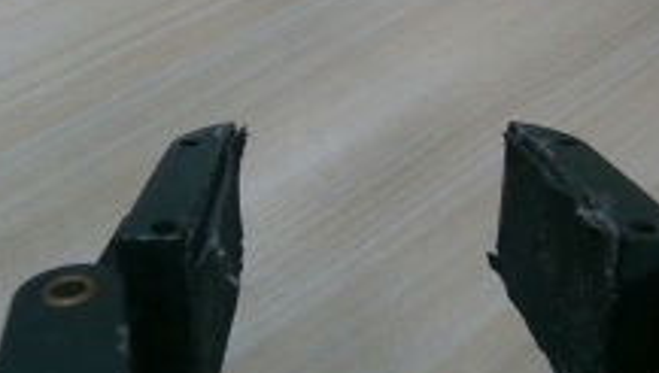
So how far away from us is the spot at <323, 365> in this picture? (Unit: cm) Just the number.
14.3
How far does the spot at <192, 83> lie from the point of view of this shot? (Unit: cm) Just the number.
17.2
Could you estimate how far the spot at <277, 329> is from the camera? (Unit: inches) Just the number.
5.7
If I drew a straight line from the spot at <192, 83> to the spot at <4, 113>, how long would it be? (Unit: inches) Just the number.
1.8
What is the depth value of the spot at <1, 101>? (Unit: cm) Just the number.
16.2
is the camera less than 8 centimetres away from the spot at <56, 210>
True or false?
False.
